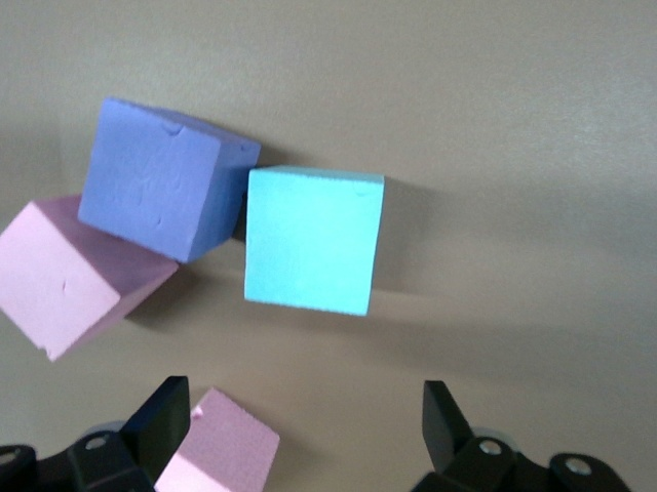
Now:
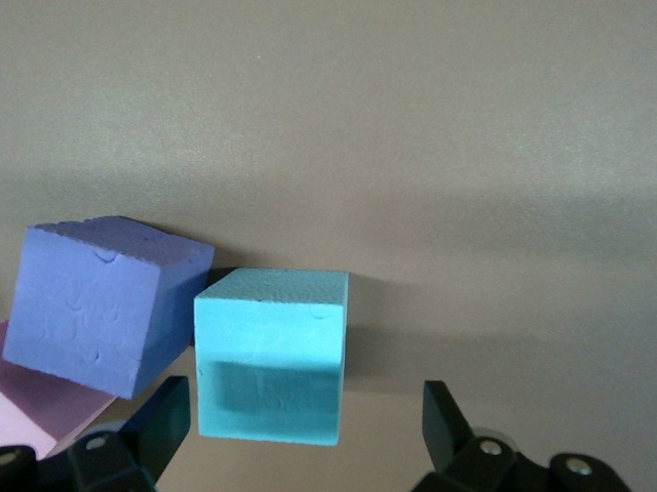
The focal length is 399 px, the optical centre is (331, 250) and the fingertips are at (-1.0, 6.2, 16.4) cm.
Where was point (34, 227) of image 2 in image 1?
[109, 99]
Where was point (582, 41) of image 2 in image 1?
out of view
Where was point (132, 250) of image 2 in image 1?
[195, 128]
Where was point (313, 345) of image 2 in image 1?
[353, 221]
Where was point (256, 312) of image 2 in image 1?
[304, 186]
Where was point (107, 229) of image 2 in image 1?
[170, 113]
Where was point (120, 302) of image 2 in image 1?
[182, 172]
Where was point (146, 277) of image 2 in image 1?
[207, 149]
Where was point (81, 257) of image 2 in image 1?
[150, 129]
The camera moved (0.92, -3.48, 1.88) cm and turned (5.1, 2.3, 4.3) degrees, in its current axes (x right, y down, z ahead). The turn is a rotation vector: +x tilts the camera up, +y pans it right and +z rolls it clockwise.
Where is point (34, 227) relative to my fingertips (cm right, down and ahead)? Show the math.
Same point in image 1: (109, 99)
Lens distortion: small
Corrected for the turn = (109, 99) rotated by (-5.1, -2.3, -4.3) degrees = (85, 153)
Parallax in y = 153 - 227 = -74 px
Pixels from centre = 153 - 250 = -97 px
Depth = (focal length · move down - pixels from centre · move ahead) / parallax = (399 · (-3.48) - (-97) · 1.88) / (-74) = (-1388.52 - (-182.36)) / (-74) = -1206.16 / (-74) = 16.3 cm
Right of the camera ≈ -12.3 cm
Down from the camera ≈ -1.0 cm
From the fingertips = (right, down, depth) - fingertips = (-12.3, -1.0, 16.3) - (-1.0, 6.2, 16.4) = (-11.3, -7.2, -0.1) cm
Between the fingers? no
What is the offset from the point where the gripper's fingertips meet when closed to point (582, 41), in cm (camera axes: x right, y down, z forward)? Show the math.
Same point in image 1: out of view, so can't triangulate
Depth ≈ 18.1 cm
Right of the camera ≈ 11.5 cm
Down from the camera ≈ -9.6 cm
From the fingertips = (right, down, depth) - fingertips = (11.5, -9.6, 18.1) - (-1.0, 6.2, 16.4) = (12.5, -15.8, 1.7) cm
Between the fingers? no
